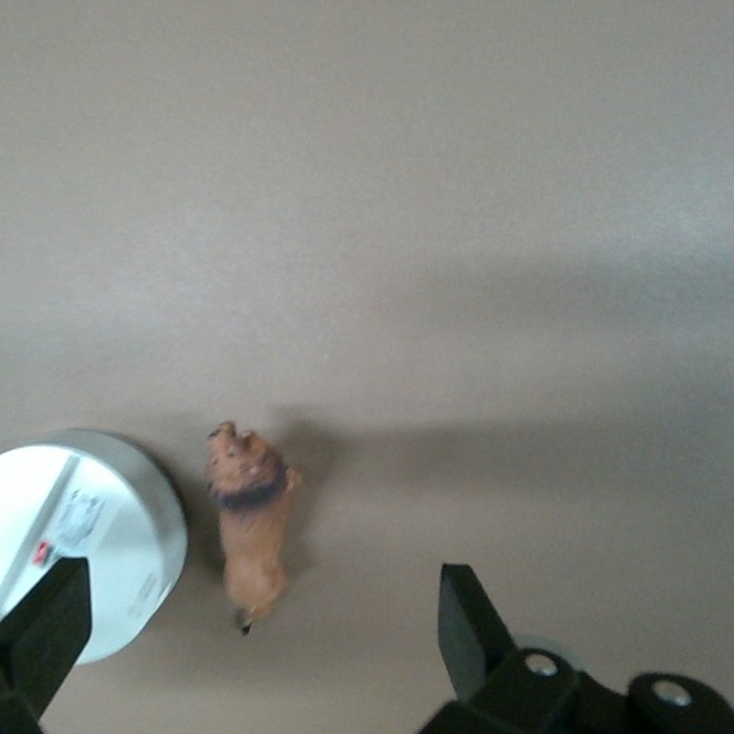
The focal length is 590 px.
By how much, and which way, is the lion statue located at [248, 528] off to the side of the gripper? Left: 13 mm.
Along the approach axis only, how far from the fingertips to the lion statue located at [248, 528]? About 85 mm.
